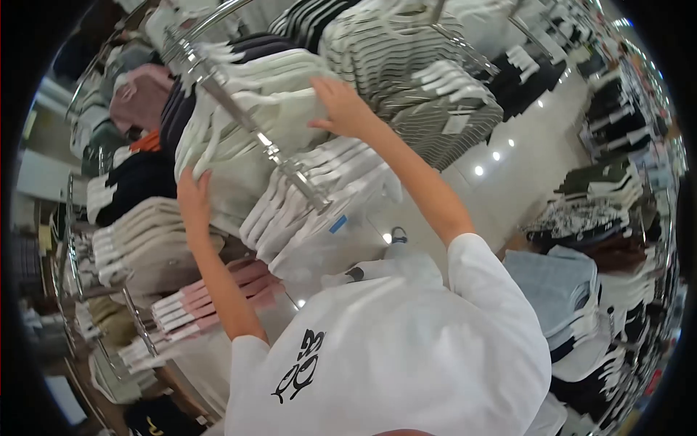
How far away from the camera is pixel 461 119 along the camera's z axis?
0.63m

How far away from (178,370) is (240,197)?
235.3 cm

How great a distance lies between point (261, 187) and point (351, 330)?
468 millimetres

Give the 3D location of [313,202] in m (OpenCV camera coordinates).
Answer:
(-0.064, -0.039, 0.349)

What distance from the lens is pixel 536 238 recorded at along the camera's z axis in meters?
1.05

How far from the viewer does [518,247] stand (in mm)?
1247

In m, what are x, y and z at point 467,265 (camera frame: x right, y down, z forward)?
(0.161, 0.054, 0.286)

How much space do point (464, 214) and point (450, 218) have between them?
0.091 feet

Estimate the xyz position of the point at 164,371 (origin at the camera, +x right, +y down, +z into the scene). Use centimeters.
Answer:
(-228.8, 174.4, 151.4)

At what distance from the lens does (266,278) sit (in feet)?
2.70

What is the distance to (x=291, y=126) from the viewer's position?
454 millimetres

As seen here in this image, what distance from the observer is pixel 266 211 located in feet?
1.72

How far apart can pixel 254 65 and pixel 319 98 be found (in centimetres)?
16.7

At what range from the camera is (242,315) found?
1.242 feet

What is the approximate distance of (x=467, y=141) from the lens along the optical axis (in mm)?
833

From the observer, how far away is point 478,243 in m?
0.31

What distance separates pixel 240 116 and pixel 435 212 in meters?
0.38
